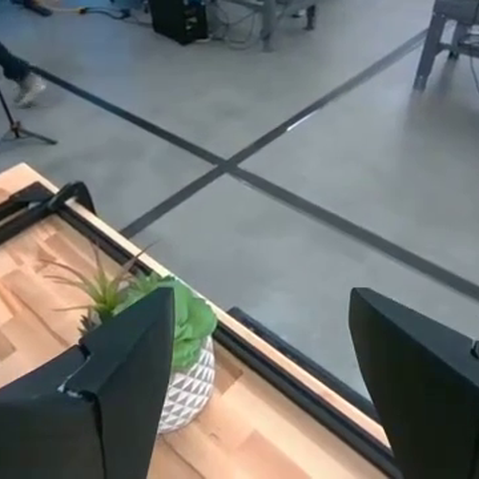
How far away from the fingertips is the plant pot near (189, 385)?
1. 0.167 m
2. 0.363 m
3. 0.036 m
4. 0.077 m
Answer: 2.
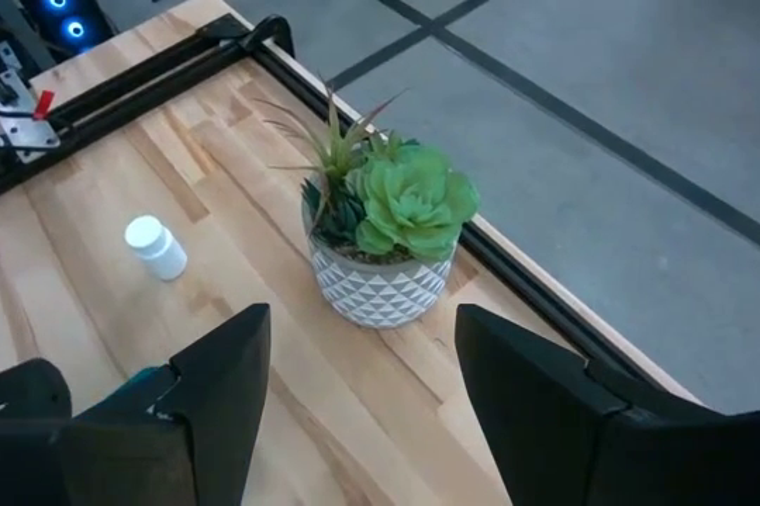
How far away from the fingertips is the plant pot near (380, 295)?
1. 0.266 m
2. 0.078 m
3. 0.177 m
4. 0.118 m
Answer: 1.
